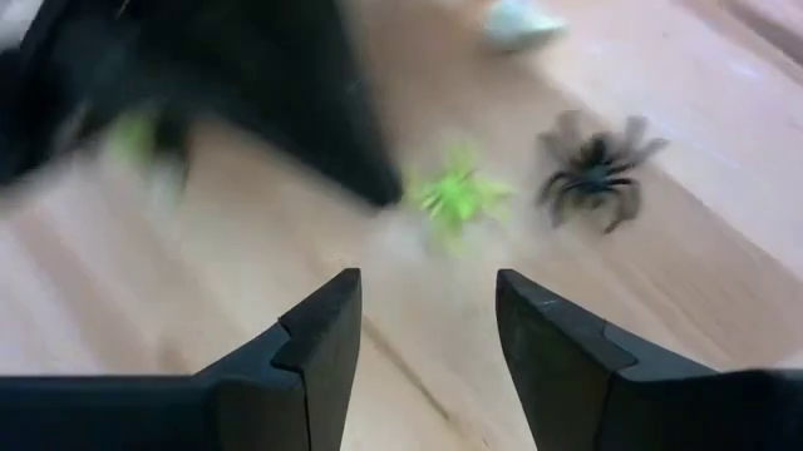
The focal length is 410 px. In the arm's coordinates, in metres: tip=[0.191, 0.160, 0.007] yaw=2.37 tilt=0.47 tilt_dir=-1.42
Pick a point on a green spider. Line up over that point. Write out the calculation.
Green spider: at (461, 198)
Spot straight below the gripper: (454, 279)
Gap right in the image ≈ 0.001 m
Gap up in the image ≈ 0.025 m
Image right, in the arm's axes = (cos(yaw), sin(yaw)) = (cos(2.37), sin(2.37)) = (-0.717, 0.697)
Image up, in the arm's axes = (-sin(yaw), cos(yaw)) = (-0.697, -0.717)
Move = gap right × image right + gap up × image up = 0.001 × (-0.717, 0.697) + 0.025 × (-0.697, -0.717) = (-0.018, -0.017) m
New position = tip + move = (0.191, 0.160) + (-0.018, -0.017) = (0.173, 0.143) m
Length of the move = √((-0.018)² + (-0.017)²) = 0.025 m
Lined up to begin with (within 0.02 m)? 0.025 ≥ 0.02, so no
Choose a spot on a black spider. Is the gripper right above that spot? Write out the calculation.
Black spider: at (590, 181)
Spot straight below the gripper: (454, 279)
Gap right in the image ≈ 0.038 m
Gap up in the image ≈ 0.030 m
Image right, in the arm's axes = (cos(yaw), sin(yaw)) = (cos(2.37), sin(2.37)) = (-0.717, 0.697)
Image up, in the arm's axes = (-sin(yaw), cos(yaw)) = (-0.697, -0.717)
Move = gap right × image right + gap up × image up = 0.038 × (-0.717, 0.697) + 0.030 × (-0.697, -0.717) = (-0.048, 0.005) m
New position = tip + move = (0.191, 0.160) + (-0.048, 0.005) = (0.143, 0.165) m
Length of the move = √((-0.048)² + 0.005²) = 0.048 m
Lined up (within 0.02 m)? 0.048 ≥ 0.02, so no
